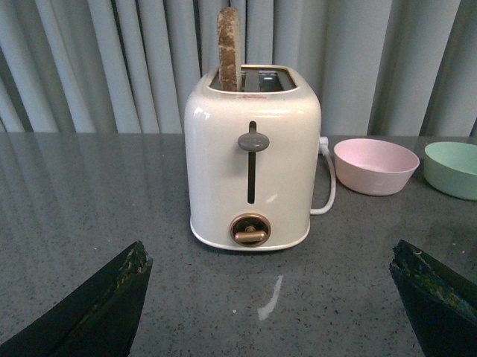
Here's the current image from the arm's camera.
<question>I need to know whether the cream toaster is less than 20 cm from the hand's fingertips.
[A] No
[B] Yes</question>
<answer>B</answer>
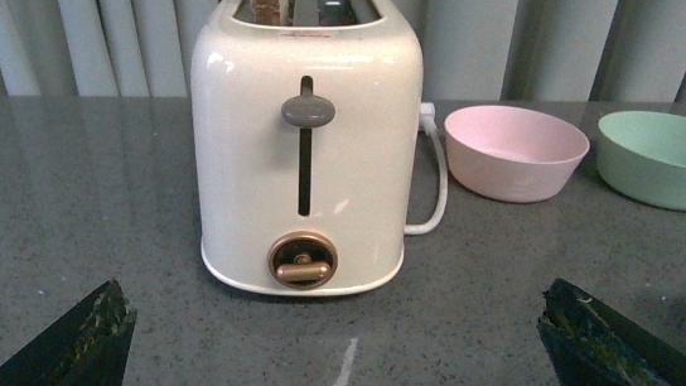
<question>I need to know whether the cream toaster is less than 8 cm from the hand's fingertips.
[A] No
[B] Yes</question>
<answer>A</answer>
